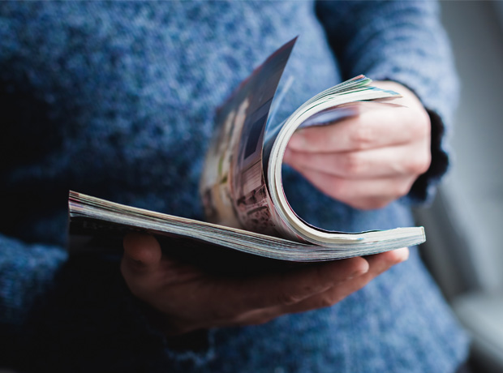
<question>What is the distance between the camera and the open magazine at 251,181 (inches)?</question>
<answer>I'd say 12.2 in.</answer>
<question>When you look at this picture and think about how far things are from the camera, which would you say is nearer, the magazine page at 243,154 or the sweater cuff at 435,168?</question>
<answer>It's the magazine page.</answer>
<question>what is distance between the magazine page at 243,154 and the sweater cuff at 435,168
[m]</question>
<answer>approx 0.187 m</answer>
